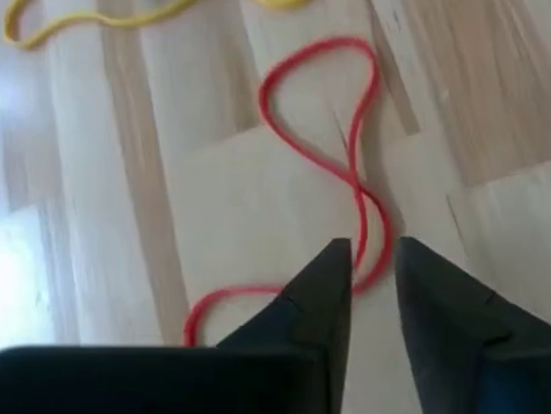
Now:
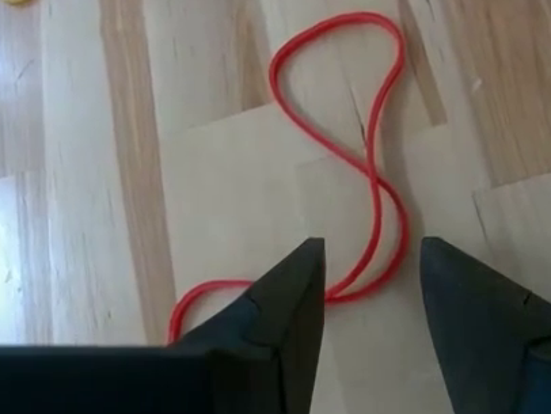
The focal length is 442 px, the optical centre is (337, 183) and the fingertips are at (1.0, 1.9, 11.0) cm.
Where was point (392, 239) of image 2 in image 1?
[377, 241]
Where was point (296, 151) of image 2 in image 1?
[286, 166]
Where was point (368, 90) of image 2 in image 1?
[347, 106]
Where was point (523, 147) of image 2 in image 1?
[489, 150]
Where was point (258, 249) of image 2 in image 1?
[260, 257]
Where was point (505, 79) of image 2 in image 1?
[470, 88]
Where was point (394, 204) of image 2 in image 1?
[377, 209]
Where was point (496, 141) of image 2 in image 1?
[464, 146]
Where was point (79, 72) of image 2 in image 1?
[87, 107]
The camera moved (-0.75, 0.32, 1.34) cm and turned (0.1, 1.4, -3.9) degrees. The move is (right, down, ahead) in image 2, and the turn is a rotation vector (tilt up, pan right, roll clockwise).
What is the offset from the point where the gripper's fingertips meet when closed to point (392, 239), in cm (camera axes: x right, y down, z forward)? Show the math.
Match in image 1: (377, 241)
Lens distortion: small
Without the rotation = (377, 241) rotated by (-0.1, -1.4, 3.9) degrees = (362, 244)
Parallax in x = 362 − 392 = -30 px
Pixels from centre = 362 − 337 = 25 px
Depth = (focal length × move right − pixels from centre × move ahead) ÷ parallax = (442 × (-0.75) − 25 × 1.34) ÷ (-30) = (-331.5 − 33.5) ÷ (-30) = -365 ÷ (-30) = 12.2 cm
Right of the camera = (x − centre x) × depth ÷ focal length = (392 − 337) × 12.2 ÷ 442 = 1.5 cm
Down from the camera = (y − centre y) × depth ÷ focal length = (239 − 183) × 12.2 ÷ 442 = 1.5 cm
Offset = (right, down, depth) − fingertips = (1.5, 1.5, 12.2) − (1.0, 1.9, 11.0) = (0.5, -0.4, 1.2) cm
Would closing now pinch that exact spot? maybe
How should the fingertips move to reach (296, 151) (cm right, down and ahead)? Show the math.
Match in image 1: (286, 166)
Lens distortion: small
Without the rotation = (286, 166) rotated by (-0.1, -1.4, 3.9) degrees = (276, 163)
Parallax in x = 276 − 296 = -20 px
Pixels from centre = 276 − 337 = -61 px
Depth = (focal length × move right − pixels from centre × move ahead) ÷ parallax = (442 × (-0.75) − (-61) × 1.34) ÷ (-20) = (-331.5 − (-81.74)) ÷ (-20) = -249.76 ÷ (-20) = 12.5 cm
Right of the camera = (x − centre x) × depth ÷ focal length = (296 − 337) × 12.5 ÷ 442 = -1.2 cm
Down from the camera = (y − centre y) × depth ÷ focal length = (151 − 183) × 12.5 ÷ 442 = -0.9 cm
Offset = (right, down, depth) − fingertips = (-1.2, -0.9, 12.5) − (1.0, 1.9, 11.0) = (-2.2, -2.8, 1.5) cm
Would closing now pinch that exact spot? no
